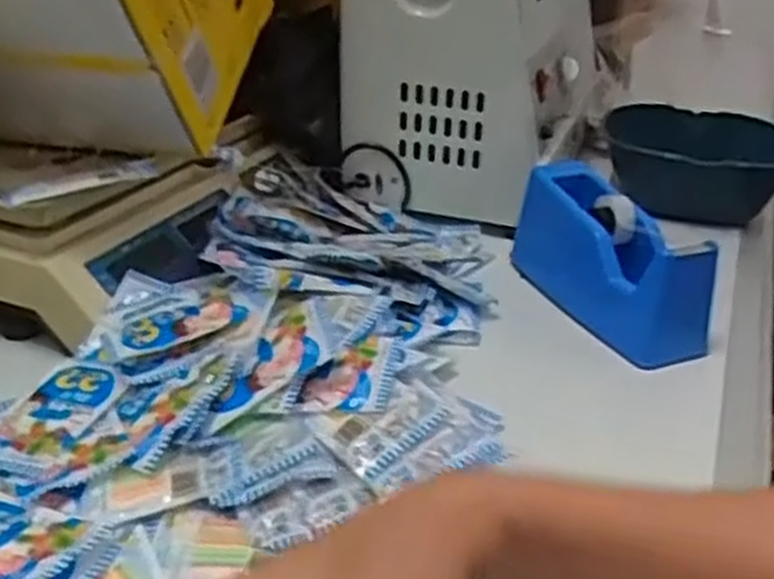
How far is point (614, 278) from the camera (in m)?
0.70
